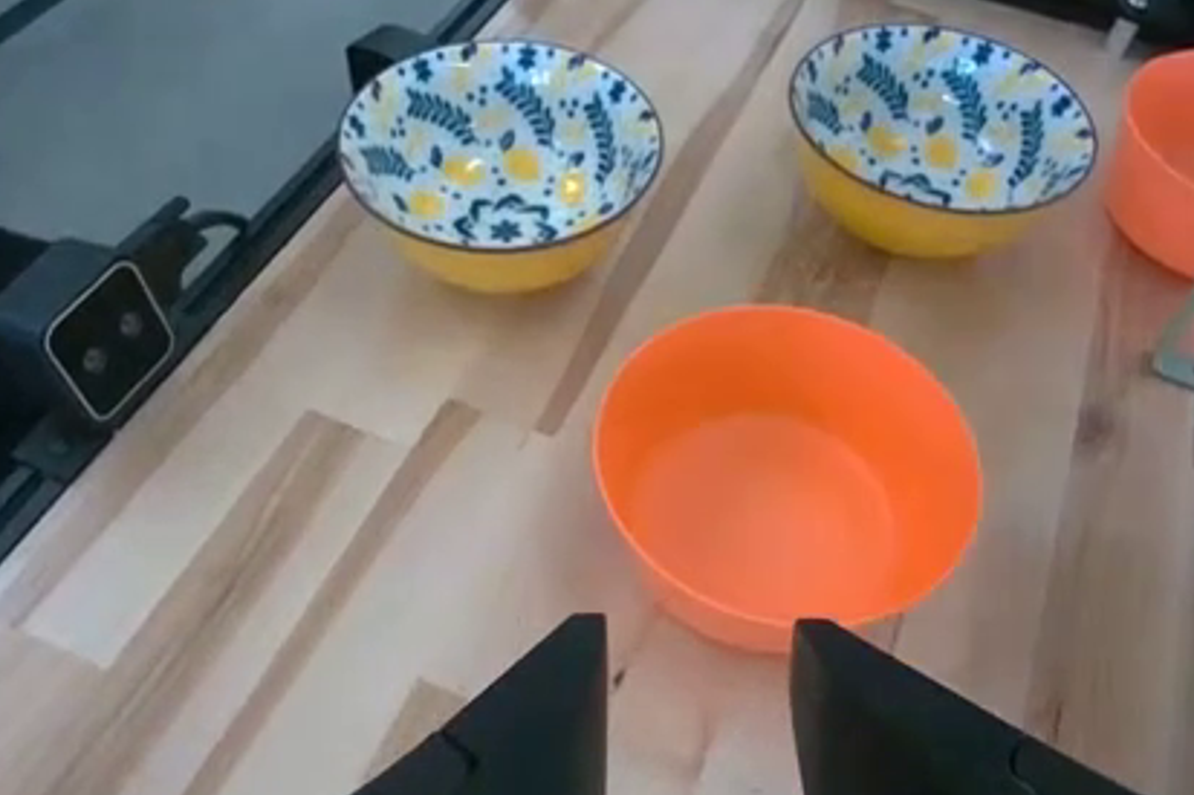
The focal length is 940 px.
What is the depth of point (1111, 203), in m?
0.414
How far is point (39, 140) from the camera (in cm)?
169.2
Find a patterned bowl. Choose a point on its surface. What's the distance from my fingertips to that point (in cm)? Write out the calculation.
Where the fingertips would meet: pixel (701, 651), depth ≈ 10.9 cm
Patterned bowl: pixel (943, 125), depth ≈ 41.2 cm
Forward = object depth - fingertip depth = 41.2 - 10.9 = 30.3 cm
Right of the fingertips ≈ 13.7 cm
Down from the fingertips ≈ -18.1 cm
Distance = sqrt(forward^2 + right^2 + down^2) = sqrt(30.3^2 + 13.7^2 + (-18.1)^2) = 37.9 cm
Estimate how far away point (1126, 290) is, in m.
0.398
